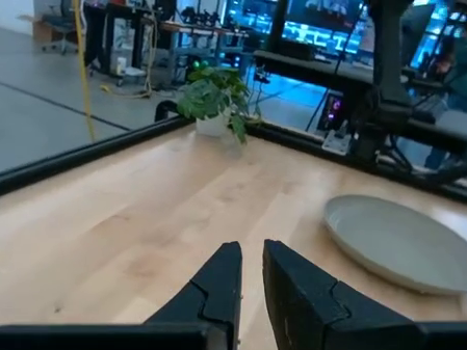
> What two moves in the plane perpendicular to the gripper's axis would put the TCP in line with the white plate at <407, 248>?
0.234 m right, then 0.163 m down
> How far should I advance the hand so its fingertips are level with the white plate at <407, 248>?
around 0.285 m
